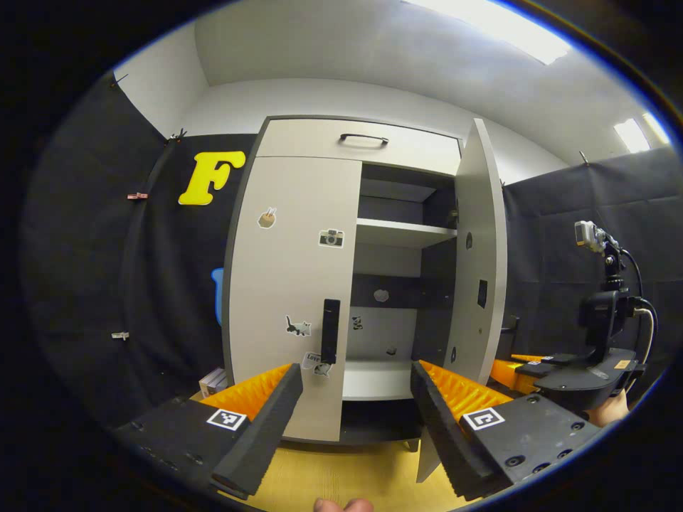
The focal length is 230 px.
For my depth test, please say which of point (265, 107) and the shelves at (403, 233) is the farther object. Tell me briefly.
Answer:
Looks like point (265, 107).
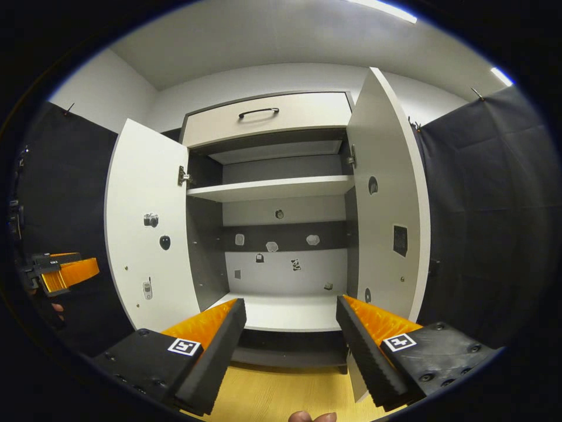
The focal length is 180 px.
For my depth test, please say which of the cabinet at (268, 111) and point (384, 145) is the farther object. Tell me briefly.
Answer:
Looks like the cabinet at (268, 111).
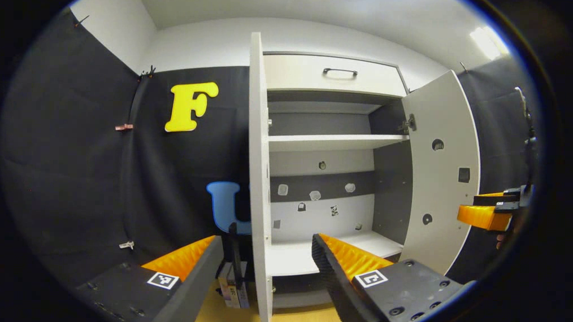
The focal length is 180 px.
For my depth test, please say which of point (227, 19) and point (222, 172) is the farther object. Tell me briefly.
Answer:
Looks like point (227, 19).
